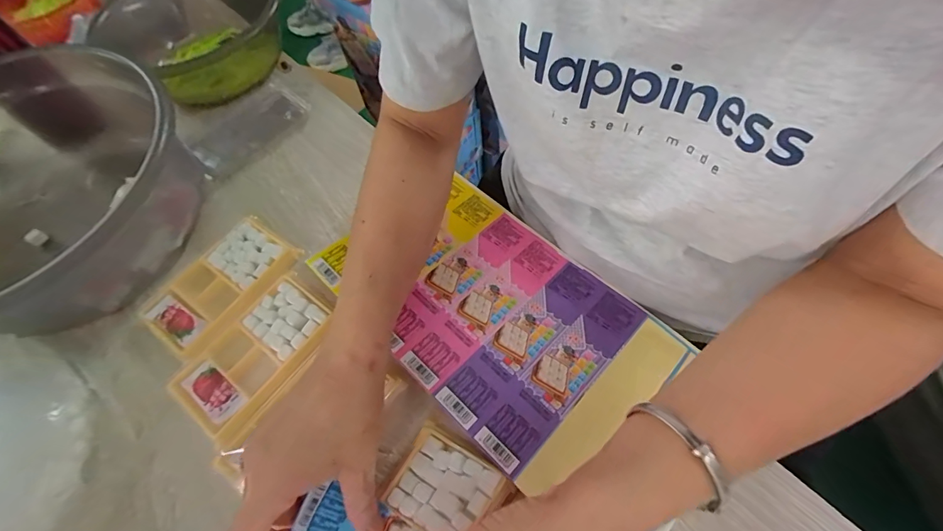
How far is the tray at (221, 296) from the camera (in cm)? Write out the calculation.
Edges: (159, 339), (274, 233)
True size ≈ 14.5 cm
Size in pixels = sqrt((274 - 159)^2 + (339 - 233)^2) = 156 px
Focal length ≈ 410 px
Distance from the camera = focal length * true size / size in pixels = 410 * 14.5 / 156 = 38.1 cm
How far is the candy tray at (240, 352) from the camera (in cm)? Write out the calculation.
Edges: (307, 289), (197, 422)
True size ≈ 14.7 cm
Size in pixels = sqrt((307 - 197)^2 + (422 - 289)^2) = 173 px
Distance from the camera = focal length * true size / size in pixels = 410 * 14.7 / 173 = 34.8 cm
